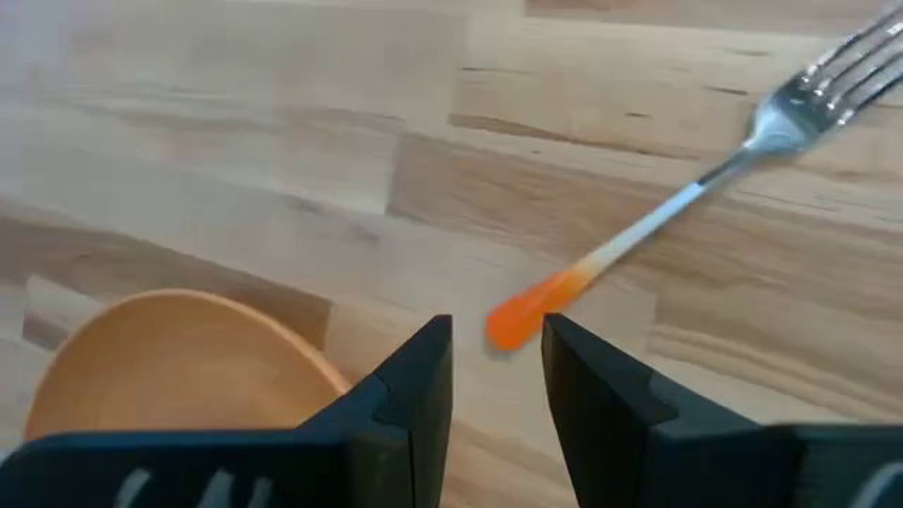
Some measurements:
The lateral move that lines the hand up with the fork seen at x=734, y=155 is 8.8 cm right.
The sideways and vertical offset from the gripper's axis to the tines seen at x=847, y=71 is 11.9 cm right and 6.0 cm up.
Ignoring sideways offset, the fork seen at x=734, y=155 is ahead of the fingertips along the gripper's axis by 6.8 cm.
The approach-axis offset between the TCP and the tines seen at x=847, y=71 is 6.8 cm.
